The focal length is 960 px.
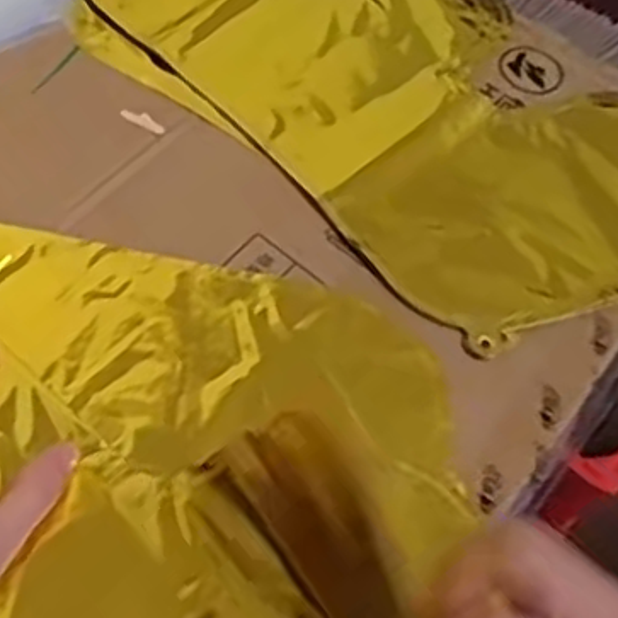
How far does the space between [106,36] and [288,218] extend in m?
0.165

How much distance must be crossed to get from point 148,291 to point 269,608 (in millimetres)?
153

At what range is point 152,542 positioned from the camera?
41.0cm

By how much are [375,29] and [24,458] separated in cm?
33.3

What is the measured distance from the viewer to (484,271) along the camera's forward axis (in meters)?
0.502

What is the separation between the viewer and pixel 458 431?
461 millimetres

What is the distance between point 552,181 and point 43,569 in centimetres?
32.6

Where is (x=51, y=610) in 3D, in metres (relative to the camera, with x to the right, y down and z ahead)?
(-0.104, 0.120, 0.395)

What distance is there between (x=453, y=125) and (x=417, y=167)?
4.2 cm

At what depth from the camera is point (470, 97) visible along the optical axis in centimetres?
56.5

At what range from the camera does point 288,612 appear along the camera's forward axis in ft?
1.329

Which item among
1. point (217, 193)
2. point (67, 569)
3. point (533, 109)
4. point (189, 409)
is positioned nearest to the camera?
point (67, 569)

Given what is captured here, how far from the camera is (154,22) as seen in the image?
552 mm

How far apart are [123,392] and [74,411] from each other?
24 mm

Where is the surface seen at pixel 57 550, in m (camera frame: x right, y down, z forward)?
(-0.104, 0.099, 0.403)

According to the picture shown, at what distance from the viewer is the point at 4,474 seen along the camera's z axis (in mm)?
412

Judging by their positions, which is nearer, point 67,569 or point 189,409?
point 67,569

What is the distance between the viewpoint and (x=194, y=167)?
0.510m

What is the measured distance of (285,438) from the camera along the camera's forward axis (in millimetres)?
441

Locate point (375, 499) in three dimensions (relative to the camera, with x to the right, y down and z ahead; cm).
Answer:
(2.7, 8.1, 44.0)

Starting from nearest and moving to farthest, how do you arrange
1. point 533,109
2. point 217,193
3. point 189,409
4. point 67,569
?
point 67,569 < point 189,409 < point 217,193 < point 533,109

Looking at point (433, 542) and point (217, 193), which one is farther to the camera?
point (217, 193)
